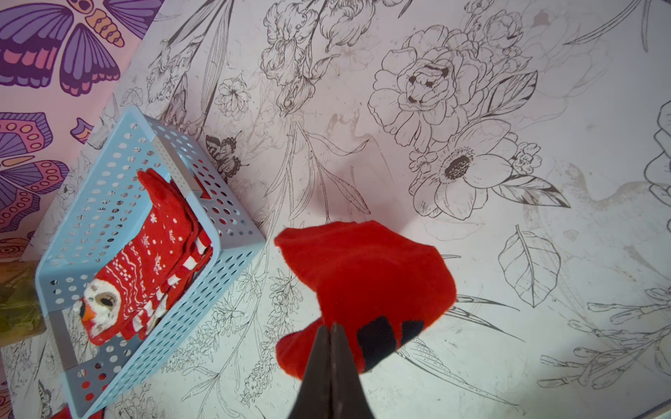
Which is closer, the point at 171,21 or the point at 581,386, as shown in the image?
the point at 581,386

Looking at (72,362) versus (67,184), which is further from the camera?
(67,184)

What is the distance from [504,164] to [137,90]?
0.55 m

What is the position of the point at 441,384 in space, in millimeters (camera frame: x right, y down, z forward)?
(99, 147, 207)

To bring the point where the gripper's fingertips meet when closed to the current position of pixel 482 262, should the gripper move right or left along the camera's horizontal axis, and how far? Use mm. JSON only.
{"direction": "right", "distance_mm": 130}

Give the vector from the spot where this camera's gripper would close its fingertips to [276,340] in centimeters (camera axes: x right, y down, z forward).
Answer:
(-6.2, 9.5, 17.8)

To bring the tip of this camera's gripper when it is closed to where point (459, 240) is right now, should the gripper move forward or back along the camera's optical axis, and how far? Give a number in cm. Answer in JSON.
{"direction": "forward", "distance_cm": 11.4}

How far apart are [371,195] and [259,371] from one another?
23.4 cm

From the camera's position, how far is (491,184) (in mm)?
202

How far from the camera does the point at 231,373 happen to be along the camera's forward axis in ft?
0.97

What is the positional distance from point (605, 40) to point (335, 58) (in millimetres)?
225

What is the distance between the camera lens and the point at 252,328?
0.942 feet

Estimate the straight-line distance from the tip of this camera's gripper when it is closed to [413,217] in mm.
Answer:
157

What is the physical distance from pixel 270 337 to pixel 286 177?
177 mm

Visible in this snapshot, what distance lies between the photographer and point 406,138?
0.23 m

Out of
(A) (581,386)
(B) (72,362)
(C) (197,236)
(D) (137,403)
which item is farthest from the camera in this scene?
(D) (137,403)

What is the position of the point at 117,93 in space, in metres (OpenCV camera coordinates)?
(-0.391, -0.193, 0.434)

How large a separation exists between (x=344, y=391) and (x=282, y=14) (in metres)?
0.36

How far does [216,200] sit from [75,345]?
46.0 centimetres

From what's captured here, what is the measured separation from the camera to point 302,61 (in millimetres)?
283

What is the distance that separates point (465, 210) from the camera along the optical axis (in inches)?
8.20

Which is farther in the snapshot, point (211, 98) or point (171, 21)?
point (171, 21)

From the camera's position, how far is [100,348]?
0.32m

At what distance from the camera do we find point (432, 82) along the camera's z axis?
0.23 metres

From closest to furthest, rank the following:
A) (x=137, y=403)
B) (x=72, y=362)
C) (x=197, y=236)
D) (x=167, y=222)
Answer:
(x=167, y=222) → (x=197, y=236) → (x=72, y=362) → (x=137, y=403)

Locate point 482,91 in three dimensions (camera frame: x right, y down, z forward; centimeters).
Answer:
(13.5, -9.4, 20.9)

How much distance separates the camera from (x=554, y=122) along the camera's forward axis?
0.19 m
